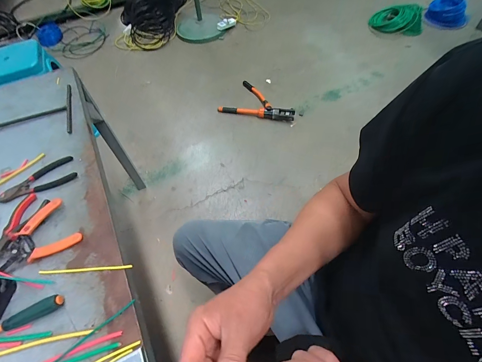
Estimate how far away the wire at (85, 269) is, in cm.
45.2
